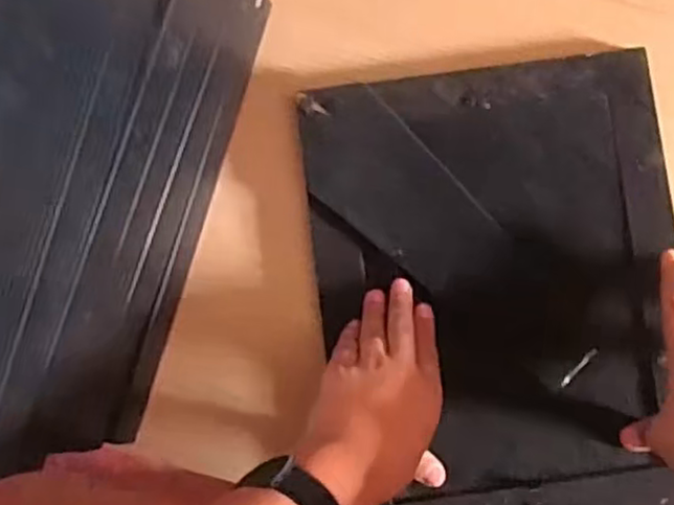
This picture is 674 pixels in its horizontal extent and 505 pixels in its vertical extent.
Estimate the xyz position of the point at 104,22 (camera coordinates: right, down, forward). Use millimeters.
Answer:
(-121, -124, 446)

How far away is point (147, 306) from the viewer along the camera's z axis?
0.568 meters

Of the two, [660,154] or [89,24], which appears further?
[660,154]

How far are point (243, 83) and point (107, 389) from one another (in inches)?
9.99

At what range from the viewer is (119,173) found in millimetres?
494

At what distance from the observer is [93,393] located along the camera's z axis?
53.2 cm

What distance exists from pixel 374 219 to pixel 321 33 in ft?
0.552

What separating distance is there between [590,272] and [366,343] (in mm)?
183

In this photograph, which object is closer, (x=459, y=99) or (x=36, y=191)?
(x=36, y=191)

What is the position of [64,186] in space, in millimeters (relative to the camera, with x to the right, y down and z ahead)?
(-144, -34, 448)

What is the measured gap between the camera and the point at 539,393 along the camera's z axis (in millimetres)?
535

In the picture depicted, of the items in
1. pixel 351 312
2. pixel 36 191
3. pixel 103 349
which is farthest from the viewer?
pixel 351 312

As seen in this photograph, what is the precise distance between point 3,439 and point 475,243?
33.4cm

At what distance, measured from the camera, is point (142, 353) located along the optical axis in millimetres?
579

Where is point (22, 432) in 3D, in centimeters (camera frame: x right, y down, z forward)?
(-17.9, 10.7, 47.2)

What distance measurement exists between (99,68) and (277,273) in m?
0.213

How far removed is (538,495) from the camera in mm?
518

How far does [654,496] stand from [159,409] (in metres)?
0.387

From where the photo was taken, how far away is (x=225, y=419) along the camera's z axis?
23.56 inches

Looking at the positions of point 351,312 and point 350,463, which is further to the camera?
point 351,312

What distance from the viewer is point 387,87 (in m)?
0.604

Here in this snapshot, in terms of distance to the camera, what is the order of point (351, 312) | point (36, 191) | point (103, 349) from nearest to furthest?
1. point (36, 191)
2. point (103, 349)
3. point (351, 312)

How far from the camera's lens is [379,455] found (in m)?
0.441
